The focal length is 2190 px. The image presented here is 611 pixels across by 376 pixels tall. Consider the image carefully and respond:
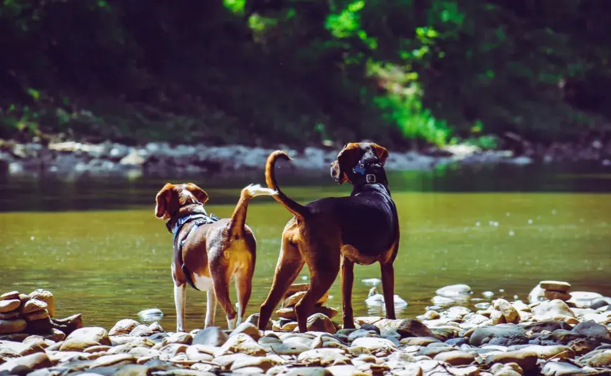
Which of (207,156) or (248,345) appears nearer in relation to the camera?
(248,345)

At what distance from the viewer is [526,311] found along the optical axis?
19594 mm

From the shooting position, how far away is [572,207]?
4187 cm

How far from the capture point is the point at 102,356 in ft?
43.6

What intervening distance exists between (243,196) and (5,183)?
3868 centimetres

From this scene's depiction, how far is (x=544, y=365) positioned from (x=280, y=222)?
73.5ft

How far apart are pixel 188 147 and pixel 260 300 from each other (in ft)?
171

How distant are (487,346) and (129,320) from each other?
3505 millimetres

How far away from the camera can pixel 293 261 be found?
15.8 m

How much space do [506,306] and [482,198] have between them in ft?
95.2

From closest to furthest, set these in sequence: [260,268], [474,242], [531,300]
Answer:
[531,300]
[260,268]
[474,242]

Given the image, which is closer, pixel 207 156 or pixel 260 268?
pixel 260 268

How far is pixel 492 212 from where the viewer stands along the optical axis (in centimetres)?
4031

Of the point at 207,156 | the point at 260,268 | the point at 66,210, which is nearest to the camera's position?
the point at 260,268

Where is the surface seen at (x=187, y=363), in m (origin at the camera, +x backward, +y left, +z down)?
(-13.04, 0.70, 1.04)

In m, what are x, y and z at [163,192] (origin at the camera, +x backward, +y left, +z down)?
(-16.86, 1.09, 0.04)

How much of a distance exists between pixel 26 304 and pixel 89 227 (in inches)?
718

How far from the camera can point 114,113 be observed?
74.5 meters

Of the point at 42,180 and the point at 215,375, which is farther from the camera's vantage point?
the point at 42,180

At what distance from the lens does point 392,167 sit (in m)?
76.7

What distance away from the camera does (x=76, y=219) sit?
36219mm

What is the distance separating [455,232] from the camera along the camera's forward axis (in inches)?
1324

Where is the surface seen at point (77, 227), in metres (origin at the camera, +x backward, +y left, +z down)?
(-33.87, 3.52, 0.61)
